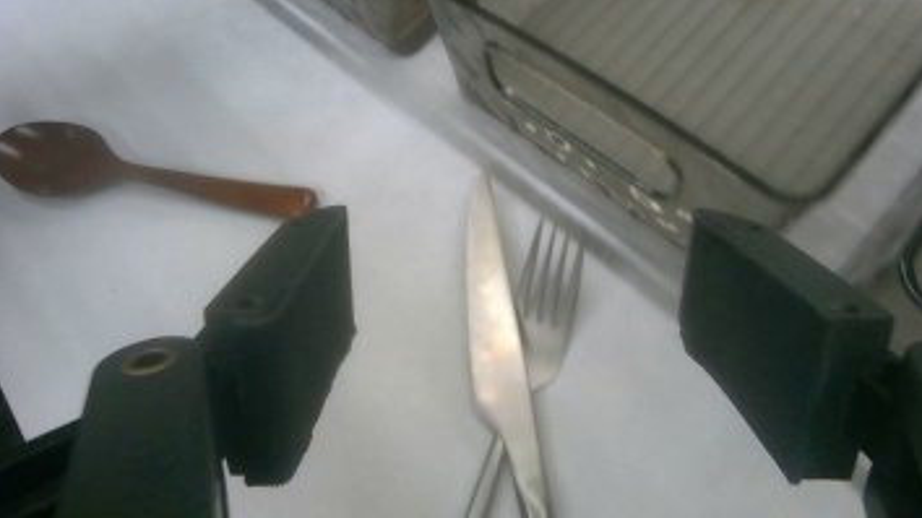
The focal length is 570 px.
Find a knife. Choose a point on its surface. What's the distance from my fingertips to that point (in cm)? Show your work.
Where the fingertips would meet: pixel (510, 239), depth: about 11.2 cm
Knife: pixel (498, 370), depth: about 21.0 cm
Ahead = object depth - fingertip depth = 21.0 - 11.2 = 9.8 cm
Right of the fingertips: about 0.4 cm
Down from the fingertips: about 5.5 cm
Straight-line distance = sqrt(ahead^2 + right^2 + down^2) = sqrt(9.8^2 + 0.4^2 + 5.5^2) = 11.2 cm
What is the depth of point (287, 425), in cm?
7.0
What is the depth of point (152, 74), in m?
0.313
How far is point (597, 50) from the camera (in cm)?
26.3
